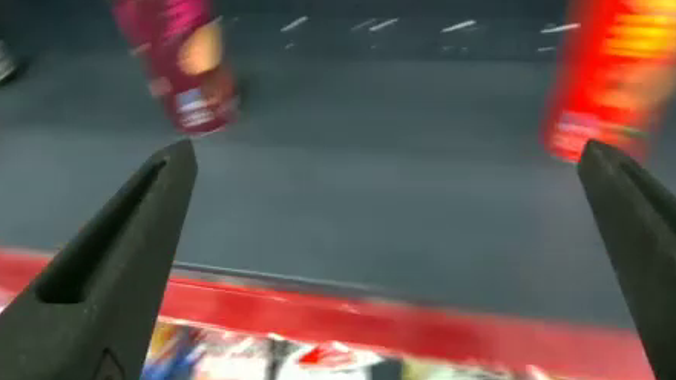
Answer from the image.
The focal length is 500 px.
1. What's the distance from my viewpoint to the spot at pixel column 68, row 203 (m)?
0.445 m
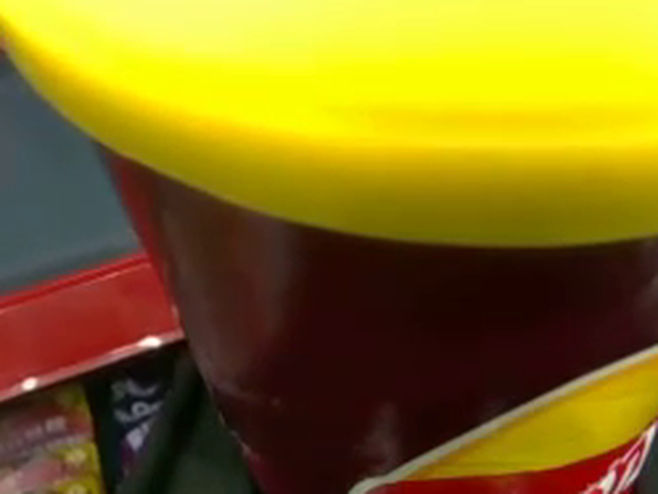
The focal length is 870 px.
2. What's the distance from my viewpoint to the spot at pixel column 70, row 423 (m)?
0.749 m
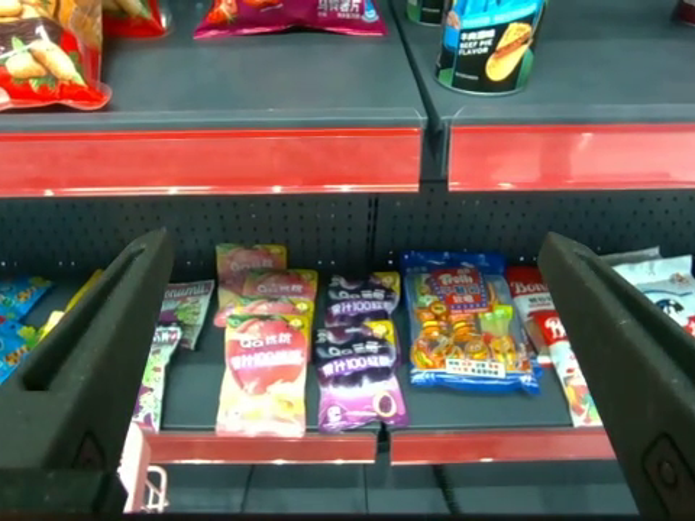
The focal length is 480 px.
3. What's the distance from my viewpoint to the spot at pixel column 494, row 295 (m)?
0.701 m
